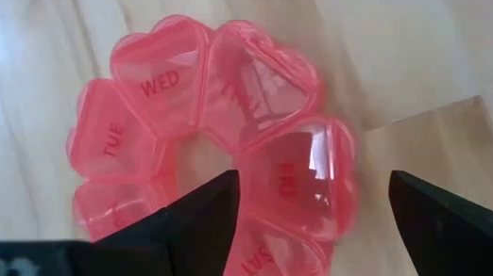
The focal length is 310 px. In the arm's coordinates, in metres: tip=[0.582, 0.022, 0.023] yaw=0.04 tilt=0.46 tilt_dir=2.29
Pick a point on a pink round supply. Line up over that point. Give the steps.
Pink round supply: pixel (213, 136)
Where the gripper would land: (317, 184)
Offset right in the image ≈ -0.040 m
Offset up in the image ≈ 0.018 m
Image right, in the arm's axes = (cos(yaw), sin(yaw)) = (cos(0.04), sin(0.04)) = (0.999, 0.040)
Image up, in the arm's axes = (-sin(yaw), cos(yaw)) = (-0.040, 0.999)
Move = offset right * image right + offset up * image up = -0.040 * (0.999, 0.040) + 0.018 * (-0.040, 0.999) = (-0.041, 0.016) m
New position = tip + move = (0.582, 0.022) + (-0.041, 0.016) = (0.541, 0.038) m
Length of the move = sqrt((-0.041)^2 + 0.016^2) = 0.044 m
Lined up before the move (within 0.02 m)? 0.044 >= 0.02, so no
